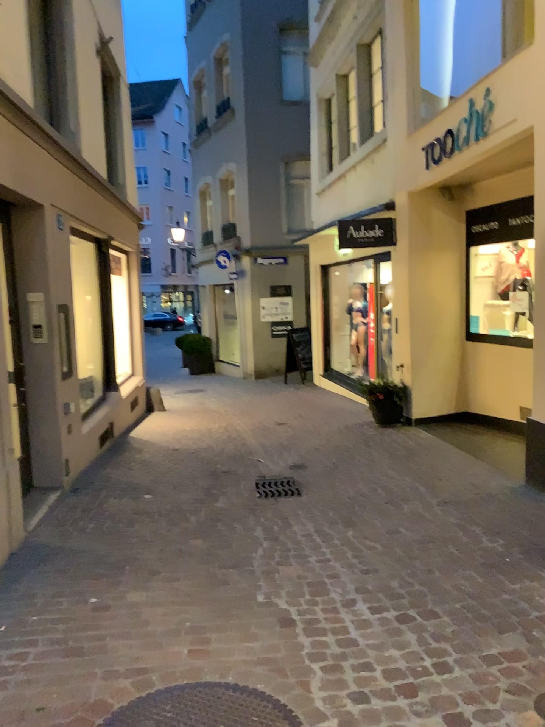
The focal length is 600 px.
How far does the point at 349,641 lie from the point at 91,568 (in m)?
1.57

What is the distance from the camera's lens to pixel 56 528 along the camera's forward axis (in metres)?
4.00

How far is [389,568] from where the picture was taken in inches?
130

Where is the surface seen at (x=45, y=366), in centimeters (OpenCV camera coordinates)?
(-157, 8, 419)

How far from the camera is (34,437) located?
4.14 m

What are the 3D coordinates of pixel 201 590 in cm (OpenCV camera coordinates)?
(-36, 120, 308)

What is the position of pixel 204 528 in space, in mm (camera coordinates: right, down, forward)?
(-446, 1151, 4020)

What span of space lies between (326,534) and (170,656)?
63.0 inches

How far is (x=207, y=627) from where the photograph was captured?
270 centimetres

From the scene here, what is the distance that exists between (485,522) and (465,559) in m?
0.60

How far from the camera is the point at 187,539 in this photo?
3801mm

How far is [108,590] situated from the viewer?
309 centimetres

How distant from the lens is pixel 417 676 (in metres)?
2.30

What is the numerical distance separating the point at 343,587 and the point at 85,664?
130 cm

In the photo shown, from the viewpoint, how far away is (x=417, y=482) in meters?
4.73

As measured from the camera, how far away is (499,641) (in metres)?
2.51
